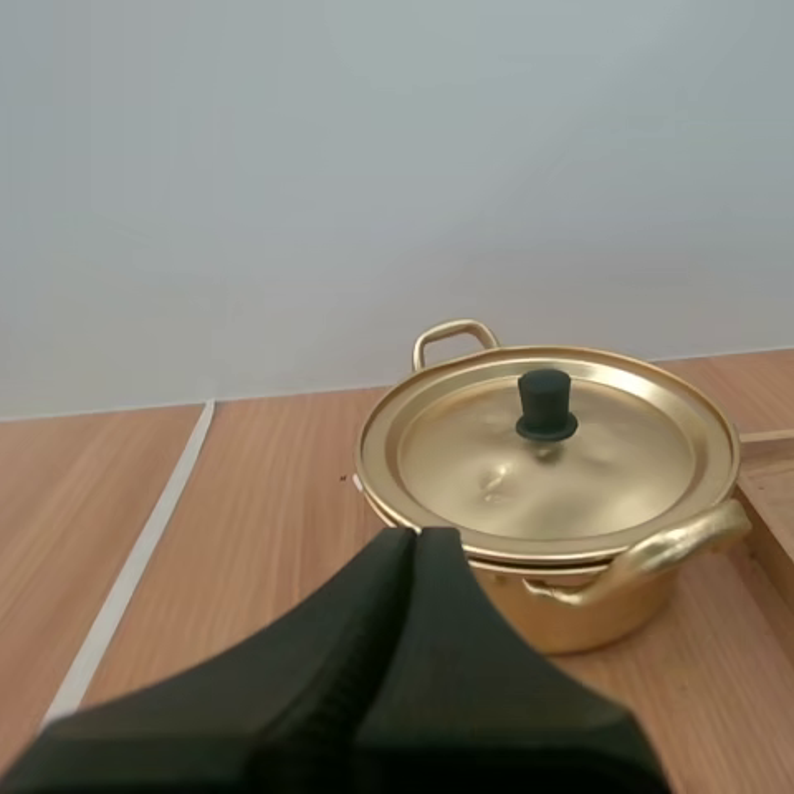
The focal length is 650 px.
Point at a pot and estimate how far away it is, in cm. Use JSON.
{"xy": [581, 467], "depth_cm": 26.8}
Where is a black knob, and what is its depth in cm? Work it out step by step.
Position in the image: (548, 420)
Edges: (546, 369), (546, 440)
Size in the image = 440 - 369 = 71 px
True size ~ 3.1 cm
Distance from the camera = focal length * true size / size in the image = 650 * 3.1 / 71 = 28.4 cm
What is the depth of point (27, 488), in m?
0.396
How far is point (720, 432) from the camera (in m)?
0.291
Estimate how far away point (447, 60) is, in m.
0.395
